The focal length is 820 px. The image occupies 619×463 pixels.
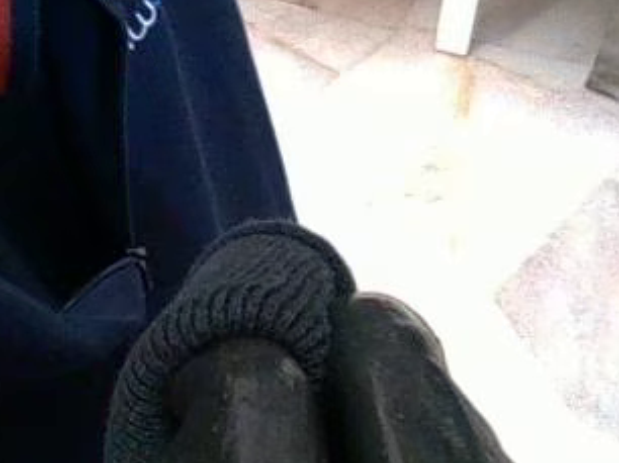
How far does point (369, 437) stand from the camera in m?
0.067

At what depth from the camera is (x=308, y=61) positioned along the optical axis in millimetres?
1097

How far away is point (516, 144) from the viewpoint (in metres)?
0.996

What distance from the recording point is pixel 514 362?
0.833 metres

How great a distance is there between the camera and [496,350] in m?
0.841

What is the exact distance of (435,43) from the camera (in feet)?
3.547

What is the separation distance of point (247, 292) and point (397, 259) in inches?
32.77

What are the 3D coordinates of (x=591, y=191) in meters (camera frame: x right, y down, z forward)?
(0.301, -0.041, 0.954)

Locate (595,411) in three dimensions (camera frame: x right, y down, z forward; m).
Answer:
(0.263, 0.169, 0.802)

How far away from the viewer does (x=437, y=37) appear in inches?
42.13

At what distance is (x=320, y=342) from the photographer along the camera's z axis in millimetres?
81

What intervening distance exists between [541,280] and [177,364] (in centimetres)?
85.1

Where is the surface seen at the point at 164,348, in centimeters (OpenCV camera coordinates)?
(-1.4, 1.1, 7.7)

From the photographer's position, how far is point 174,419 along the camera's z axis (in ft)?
0.240

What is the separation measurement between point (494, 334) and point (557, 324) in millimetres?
62
